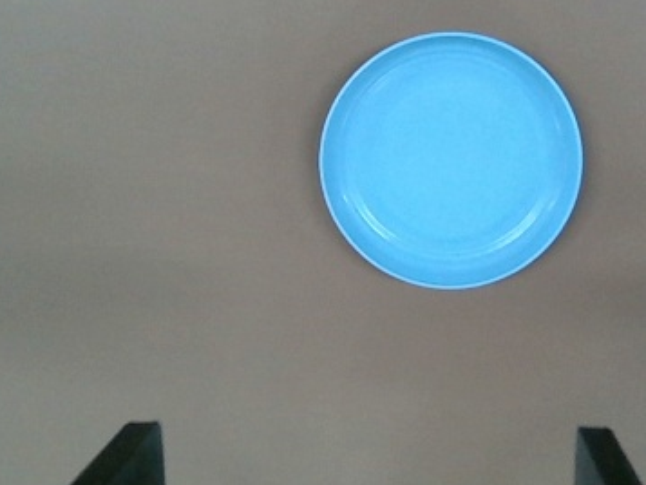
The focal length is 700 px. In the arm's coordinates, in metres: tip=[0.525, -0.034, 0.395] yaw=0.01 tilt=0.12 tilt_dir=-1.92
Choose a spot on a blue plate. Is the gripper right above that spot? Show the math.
Blue plate: at (451, 145)
Where the gripper would land: (424, 153)
Offset right in the image ≈ 0.021 m
Offset up in the image ≈ 0.007 m
Image right, in the arm's axes = (cos(yaw), sin(yaw)) = (cos(0.01), sin(0.01)) = (1.000, 0.010)
Image up, in the arm's axes = (-sin(yaw), cos(yaw)) = (-0.010, 1.000)
Move = offset right × image right + offset up × image up = 0.021 × (1.000, 0.010) + 0.007 × (-0.010, 1.000) = (0.021, 0.007) m
Goal = tip + move = (0.525, -0.034) + (0.021, 0.007) = (0.546, -0.027) m
Length of the move = √(0.021² + 0.007²) = 0.022 m
Lined up (within 0.02 m)? 0.022 ≥ 0.02, so no
